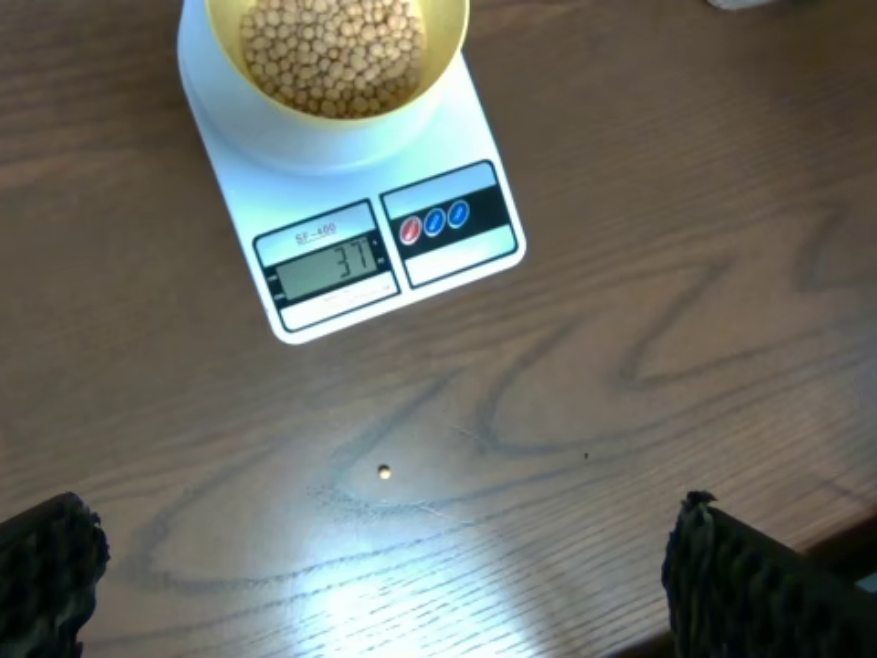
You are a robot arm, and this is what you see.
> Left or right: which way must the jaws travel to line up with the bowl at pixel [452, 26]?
From what I can see, right.
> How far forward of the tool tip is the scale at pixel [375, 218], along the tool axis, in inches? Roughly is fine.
I'd say 10 inches.
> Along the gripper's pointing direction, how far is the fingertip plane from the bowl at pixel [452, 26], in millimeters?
Close to 249 millimeters.
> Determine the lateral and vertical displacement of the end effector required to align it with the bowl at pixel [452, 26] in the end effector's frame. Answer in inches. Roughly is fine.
Shift 1 inch right and 3 inches up.
